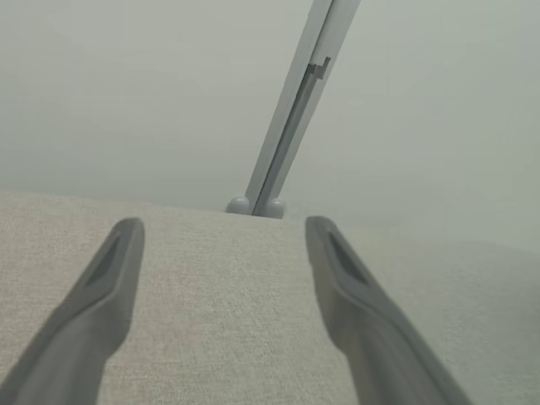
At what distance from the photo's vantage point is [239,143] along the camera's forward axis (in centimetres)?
66.5

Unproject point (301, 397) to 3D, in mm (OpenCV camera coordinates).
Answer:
(17, 105, 221)

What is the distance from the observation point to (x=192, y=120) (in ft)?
2.010

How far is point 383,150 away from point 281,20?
0.320 metres

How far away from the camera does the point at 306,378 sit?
0.771 ft

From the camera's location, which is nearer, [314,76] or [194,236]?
[194,236]

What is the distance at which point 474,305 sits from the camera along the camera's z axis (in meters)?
0.386

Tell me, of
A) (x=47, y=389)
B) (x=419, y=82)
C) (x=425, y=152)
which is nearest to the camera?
(x=47, y=389)

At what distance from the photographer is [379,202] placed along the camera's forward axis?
2.776ft

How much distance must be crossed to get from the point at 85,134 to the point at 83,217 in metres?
0.298

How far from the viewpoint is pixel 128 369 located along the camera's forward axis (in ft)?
0.653

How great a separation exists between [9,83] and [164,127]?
212 millimetres

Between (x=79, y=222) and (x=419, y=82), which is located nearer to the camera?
(x=79, y=222)

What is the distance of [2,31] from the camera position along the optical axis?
46.0 centimetres

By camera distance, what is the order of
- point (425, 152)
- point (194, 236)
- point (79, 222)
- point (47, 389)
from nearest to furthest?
1. point (47, 389)
2. point (79, 222)
3. point (194, 236)
4. point (425, 152)

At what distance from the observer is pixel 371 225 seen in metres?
0.870

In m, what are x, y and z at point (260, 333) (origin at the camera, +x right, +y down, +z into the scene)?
(-0.006, 0.081, 0.254)

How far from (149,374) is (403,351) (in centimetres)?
16.7

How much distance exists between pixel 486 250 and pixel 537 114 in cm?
43.9

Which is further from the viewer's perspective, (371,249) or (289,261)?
(371,249)

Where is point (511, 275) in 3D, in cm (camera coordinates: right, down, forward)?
(27.8, 8.5, 49.5)

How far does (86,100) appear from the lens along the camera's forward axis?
1.766 feet

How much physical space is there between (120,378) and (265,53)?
516 mm
